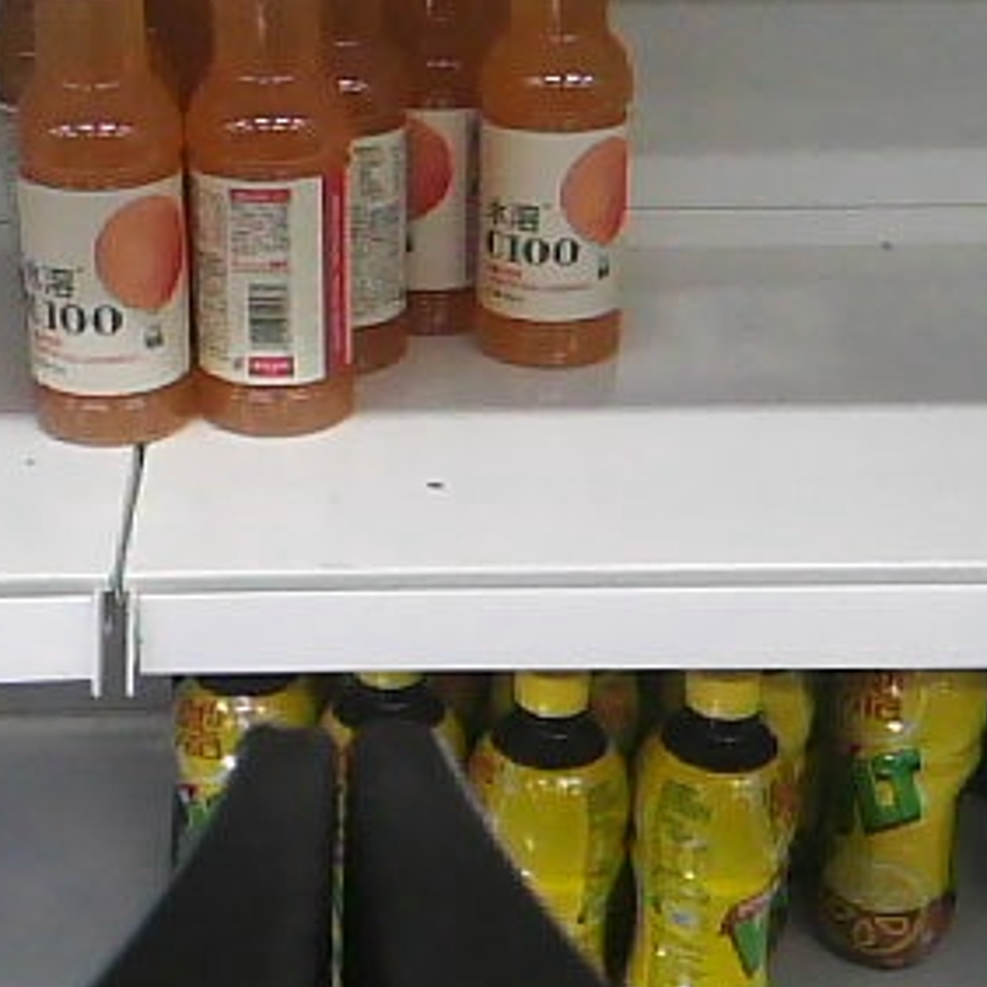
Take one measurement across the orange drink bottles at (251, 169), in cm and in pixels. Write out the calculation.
True size ≈ 6.0 cm
Edges: (187, 169), (348, 169)
Size in pixels = 348 − 187 = 161 px
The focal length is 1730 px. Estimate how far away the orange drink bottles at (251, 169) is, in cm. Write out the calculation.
Depth = focal length × true size / size in pixels = 1730 × 6.0 / 161 = 64.5 cm
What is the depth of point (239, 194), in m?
0.64
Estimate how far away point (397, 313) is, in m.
0.74
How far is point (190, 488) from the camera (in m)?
0.64
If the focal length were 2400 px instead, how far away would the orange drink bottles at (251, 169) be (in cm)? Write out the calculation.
Depth = focal length × true size / size in pixels = 2400 × 6.0 / 161 = 89.4 cm
